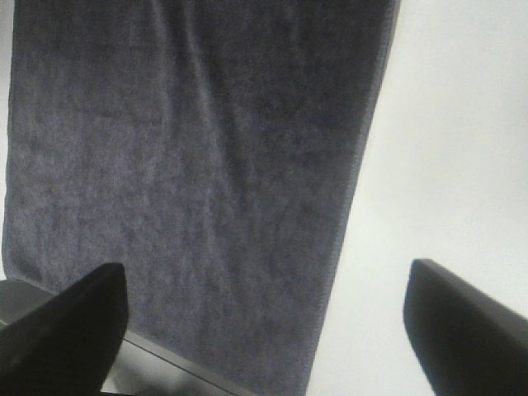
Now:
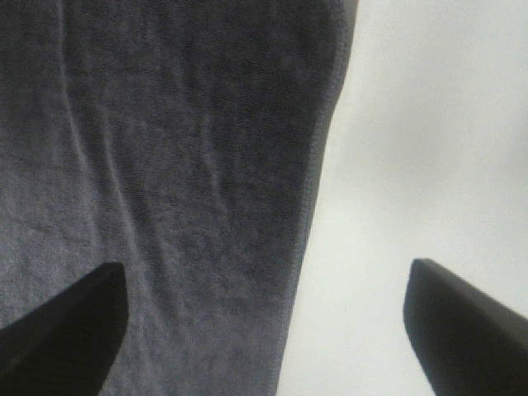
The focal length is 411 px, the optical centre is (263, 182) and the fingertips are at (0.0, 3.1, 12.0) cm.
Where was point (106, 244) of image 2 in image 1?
[178, 118]
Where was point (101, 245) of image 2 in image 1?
[174, 119]
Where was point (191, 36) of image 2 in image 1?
out of view
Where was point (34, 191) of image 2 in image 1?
[105, 76]
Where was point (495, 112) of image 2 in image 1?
out of view
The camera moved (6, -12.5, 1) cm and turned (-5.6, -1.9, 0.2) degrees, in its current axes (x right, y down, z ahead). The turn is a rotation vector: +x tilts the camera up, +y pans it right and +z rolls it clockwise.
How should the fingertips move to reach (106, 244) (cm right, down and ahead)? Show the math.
Same point in image 1: (178, 118)
Lens distortion: small
Without the rotation = (178, 118) rotated by (5.6, 1.9, -0.2) degrees = (190, 77)
Shift in y = 77 - 244 = -167 px
Pixels from centre = 77 - 182 = -105 px
Depth = (focal length * move down - pixels from centre * move ahead) / shift = (411 * (-12.5) - (-105) * 1) / (-167) = (-5137.5 - (-105)) / (-167) = -5032.5 / (-167) = 30.1 cm
Right of the camera = (x - centre x) * depth / focal length = (106 - 263) * 30.1 / 411 = -11.5 cm
Down from the camera = (y - centre y) * depth / focal length = (244 - 182) * 30.1 / 411 = 4.5 cm
From the fingertips = (right, down, depth) - fingertips = (-11.5, 4.5, 30.1) - (0.0, 3.1, 12.0) = (-11.5, 1.4, 18.1) cm
Between the fingers? no
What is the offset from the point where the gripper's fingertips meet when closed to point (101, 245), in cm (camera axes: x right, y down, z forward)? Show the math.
Same point in image 1: (174, 119)
Lens distortion: small
Without the rotation = (174, 119) rotated by (5.6, 1.9, -0.2) degrees = (186, 78)
Shift in y = 78 - 245 = -167 px
Pixels from centre = 78 - 182 = -104 px
Depth = (focal length * move down - pixels from centre * move ahead) / shift = (411 * (-12.5) - (-104) * 1) / (-167) = (-5137.5 - (-104)) / (-167) = -5033.5 / (-167) = 30.1 cm
Right of the camera = (x - centre x) * depth / focal length = (101 - 263) * 30.1 / 411 = -11.9 cm
Down from the camera = (y - centre y) * depth / focal length = (245 - 182) * 30.1 / 411 = 4.6 cm
From the fingertips = (right, down, depth) - fingertips = (-11.9, 4.6, 30.1) - (0.0, 3.1, 12.0) = (-11.9, 1.5, 18.1) cm
Between the fingers? no
